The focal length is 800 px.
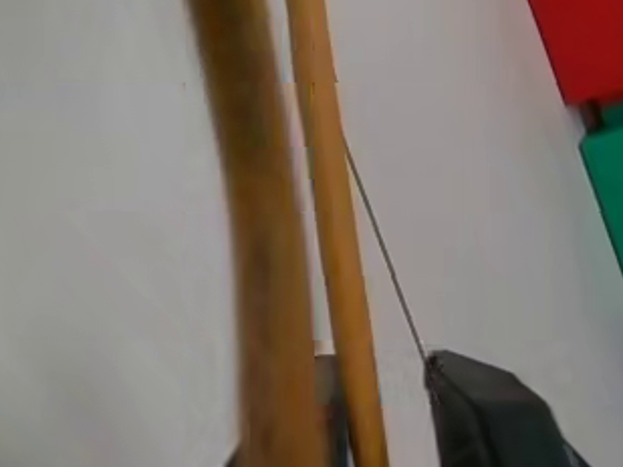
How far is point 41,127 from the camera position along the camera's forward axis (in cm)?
20.4

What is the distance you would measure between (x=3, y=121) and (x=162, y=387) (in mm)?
80

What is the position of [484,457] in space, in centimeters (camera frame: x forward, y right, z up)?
(6.9, 1.5, -2.0)

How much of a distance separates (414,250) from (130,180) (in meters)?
0.14

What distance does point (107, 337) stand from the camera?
8.14 inches

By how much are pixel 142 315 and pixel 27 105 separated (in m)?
0.06

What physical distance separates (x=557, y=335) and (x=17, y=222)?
0.975 feet

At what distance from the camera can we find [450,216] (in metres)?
0.35

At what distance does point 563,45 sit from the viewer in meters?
0.45

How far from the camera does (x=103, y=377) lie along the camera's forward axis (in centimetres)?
20.3

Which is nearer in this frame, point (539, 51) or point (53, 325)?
point (53, 325)

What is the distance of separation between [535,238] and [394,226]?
0.12 metres

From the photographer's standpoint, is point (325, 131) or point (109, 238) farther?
point (109, 238)

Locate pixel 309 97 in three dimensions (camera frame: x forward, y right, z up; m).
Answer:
(0.074, 0.000, 0.012)

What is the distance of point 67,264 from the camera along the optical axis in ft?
0.66

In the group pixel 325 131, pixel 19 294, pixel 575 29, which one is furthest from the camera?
pixel 575 29

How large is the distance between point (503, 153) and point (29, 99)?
0.832ft

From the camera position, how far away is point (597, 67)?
0.45 metres

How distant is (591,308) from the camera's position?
446mm

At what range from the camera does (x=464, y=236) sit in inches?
13.93

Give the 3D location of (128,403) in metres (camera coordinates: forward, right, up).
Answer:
(0.207, -0.048, -0.045)

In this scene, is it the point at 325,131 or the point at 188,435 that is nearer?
the point at 325,131

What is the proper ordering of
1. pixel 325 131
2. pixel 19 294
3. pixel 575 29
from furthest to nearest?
pixel 575 29 > pixel 19 294 > pixel 325 131
